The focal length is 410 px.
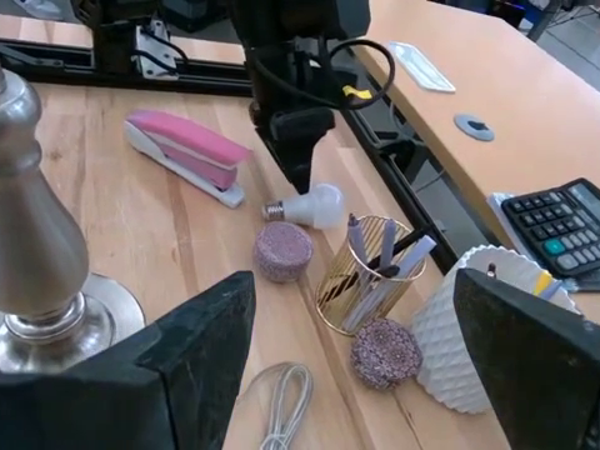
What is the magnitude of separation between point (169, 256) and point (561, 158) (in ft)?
2.189

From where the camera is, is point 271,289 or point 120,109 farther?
point 120,109

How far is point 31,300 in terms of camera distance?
0.761ft

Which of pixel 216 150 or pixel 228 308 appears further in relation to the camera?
pixel 216 150

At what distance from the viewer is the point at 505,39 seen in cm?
111.9

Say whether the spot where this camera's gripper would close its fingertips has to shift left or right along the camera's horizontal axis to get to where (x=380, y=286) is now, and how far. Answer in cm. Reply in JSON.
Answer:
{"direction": "right", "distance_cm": 5.8}

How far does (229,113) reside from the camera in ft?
2.046

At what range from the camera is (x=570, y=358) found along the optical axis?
6.4 cm

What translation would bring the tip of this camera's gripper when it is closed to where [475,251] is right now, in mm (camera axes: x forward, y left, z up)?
(259, -148, -7)

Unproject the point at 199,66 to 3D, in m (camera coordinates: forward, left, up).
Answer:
(0.654, 0.162, 0.255)

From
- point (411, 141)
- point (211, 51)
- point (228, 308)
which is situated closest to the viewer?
point (228, 308)

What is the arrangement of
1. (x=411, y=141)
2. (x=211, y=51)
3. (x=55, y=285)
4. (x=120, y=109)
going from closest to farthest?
(x=55, y=285), (x=120, y=109), (x=411, y=141), (x=211, y=51)

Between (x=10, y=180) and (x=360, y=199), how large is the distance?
441 millimetres

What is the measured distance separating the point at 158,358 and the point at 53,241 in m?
0.192

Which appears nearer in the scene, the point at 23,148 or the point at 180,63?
the point at 23,148

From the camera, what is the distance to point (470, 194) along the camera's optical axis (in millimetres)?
557

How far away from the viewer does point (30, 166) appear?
18.8 centimetres

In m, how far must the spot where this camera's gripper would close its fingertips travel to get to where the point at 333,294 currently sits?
0.305

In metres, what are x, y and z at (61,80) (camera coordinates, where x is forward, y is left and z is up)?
(0.560, 0.326, 0.198)

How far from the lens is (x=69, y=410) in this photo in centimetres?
4.0

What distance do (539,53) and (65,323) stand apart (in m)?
1.332

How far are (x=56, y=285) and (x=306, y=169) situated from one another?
0.262m

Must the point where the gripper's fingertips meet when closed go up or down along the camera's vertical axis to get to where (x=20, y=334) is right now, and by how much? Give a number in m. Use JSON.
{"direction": "down", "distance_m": 0.054}

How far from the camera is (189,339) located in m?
0.068

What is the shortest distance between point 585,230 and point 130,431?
1.829 ft

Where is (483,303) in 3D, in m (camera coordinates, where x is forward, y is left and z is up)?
(0.089, -0.041, -0.017)

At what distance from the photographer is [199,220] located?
0.466 meters
